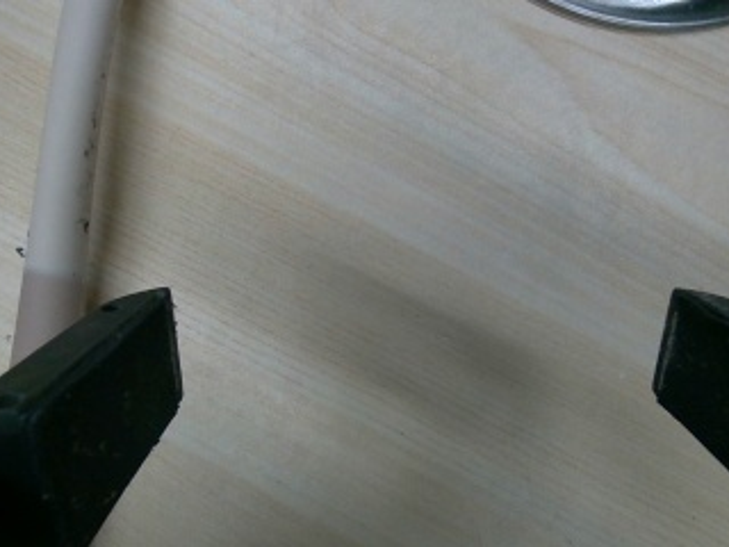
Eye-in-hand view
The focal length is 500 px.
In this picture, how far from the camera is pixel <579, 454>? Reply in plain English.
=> Somewhere near 0.140 m.
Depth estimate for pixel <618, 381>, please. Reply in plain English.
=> Somewhere near 0.140 m.
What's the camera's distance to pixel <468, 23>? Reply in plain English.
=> I'd say 0.142 m.
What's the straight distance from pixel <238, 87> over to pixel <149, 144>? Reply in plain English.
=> That's roughly 0.031 m.
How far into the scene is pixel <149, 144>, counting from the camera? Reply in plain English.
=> The depth is 0.146 m.
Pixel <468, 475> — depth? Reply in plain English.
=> I'd say 0.142 m.
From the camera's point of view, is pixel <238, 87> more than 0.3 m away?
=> No.
